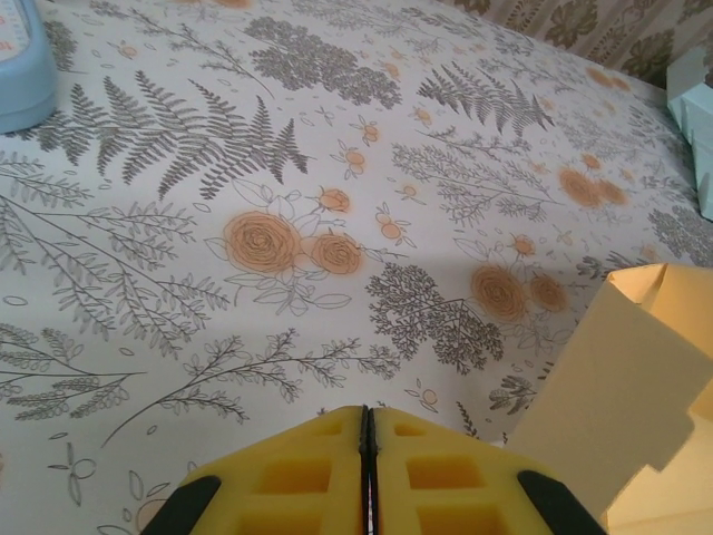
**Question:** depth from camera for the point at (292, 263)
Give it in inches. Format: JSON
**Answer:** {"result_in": 9.0}

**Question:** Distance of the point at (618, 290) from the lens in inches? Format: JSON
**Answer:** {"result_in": 5.0}

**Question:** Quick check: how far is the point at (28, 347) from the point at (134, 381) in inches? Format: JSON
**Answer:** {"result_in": 1.6}

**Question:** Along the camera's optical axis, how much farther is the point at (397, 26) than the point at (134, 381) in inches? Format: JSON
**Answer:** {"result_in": 9.9}

